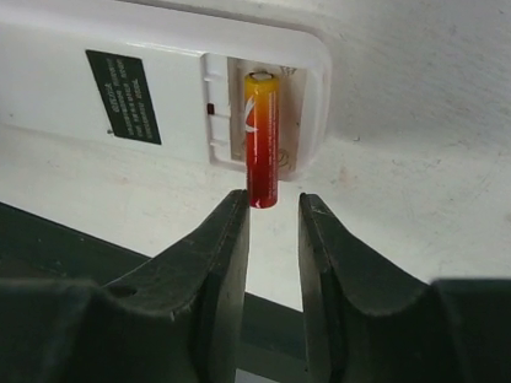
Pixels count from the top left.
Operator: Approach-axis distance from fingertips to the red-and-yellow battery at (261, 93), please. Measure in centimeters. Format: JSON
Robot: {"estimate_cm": 1.3}
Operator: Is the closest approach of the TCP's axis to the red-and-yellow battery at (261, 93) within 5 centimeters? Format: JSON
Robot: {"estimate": true}
